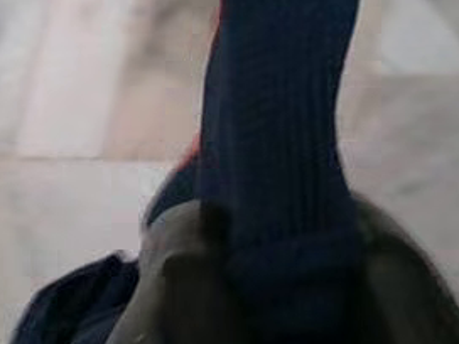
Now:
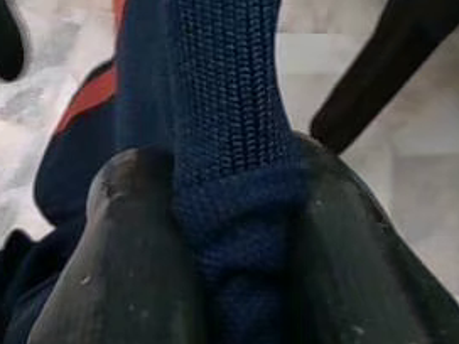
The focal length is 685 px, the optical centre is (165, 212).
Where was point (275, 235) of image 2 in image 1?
on the gripper
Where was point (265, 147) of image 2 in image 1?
on the gripper
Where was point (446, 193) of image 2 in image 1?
out of view
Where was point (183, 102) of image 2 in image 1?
on the gripper
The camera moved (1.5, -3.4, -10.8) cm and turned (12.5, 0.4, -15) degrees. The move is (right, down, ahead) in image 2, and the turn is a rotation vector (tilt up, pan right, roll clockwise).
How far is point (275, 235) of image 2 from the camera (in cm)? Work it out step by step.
In image 1: it moves with the camera, so can't triangulate
Depth ≈ 6.9 cm
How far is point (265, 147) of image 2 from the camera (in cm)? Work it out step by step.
In image 1: it moves with the camera, so can't triangulate
Depth ≈ 7.3 cm
